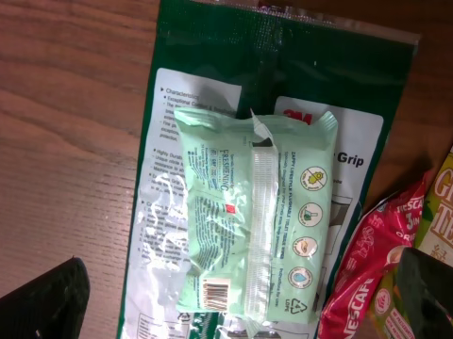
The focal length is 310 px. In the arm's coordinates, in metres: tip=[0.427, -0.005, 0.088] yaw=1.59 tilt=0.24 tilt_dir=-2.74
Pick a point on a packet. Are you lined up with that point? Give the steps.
Packet: at (386, 229)
Going straight down, the gripper lands at: (247, 214)
Error right in the picture ≈ 0.077 m
Error up in the picture ≈ -0.014 m
Picture right, in the arm's axes = (cos(yaw), sin(yaw)) = (cos(1.59), sin(1.59)) = (-0.019, 1.000)
Picture up, in the arm's axes = (-sin(yaw), cos(yaw)) = (-1.000, -0.019)
Move = error right × picture right + error up × picture up = 0.077 × (-0.019, 1.000) + (-0.014) × (-1.000, -0.019) = (0.013, 0.077) m
New position = tip + move = (0.427, -0.005) + (0.013, 0.077) = (0.440, 0.072) m
Length of the move = √(0.013² + 0.077²) = 0.078 m
Lined up (within 0.02 m)? 0.078 ≥ 0.02, so no
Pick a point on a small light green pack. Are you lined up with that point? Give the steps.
Small light green pack: at (259, 159)
Going straight down, the gripper lands at: (247, 214)
Error right in the picture ≈ 0.006 m
Error up in the picture ≈ 0.028 m
Picture right, in the arm's axes = (cos(yaw), sin(yaw)) = (cos(1.59), sin(1.59)) = (-0.019, 1.000)
Picture up, in the arm's axes = (-sin(yaw), cos(yaw)) = (-1.000, -0.019)
Move = error right × picture right + error up × picture up = 0.006 × (-0.019, 1.000) + 0.028 × (-1.000, -0.019) = (-0.028, 0.005) m
New position = tip + move = (0.427, -0.005) + (-0.028, 0.005) = (0.399, 0.000) m
Length of the move = √((-0.028)² + 0.005²) = 0.028 m
Lined up (within 0.02 m)? 0.028 ≥ 0.02, so no
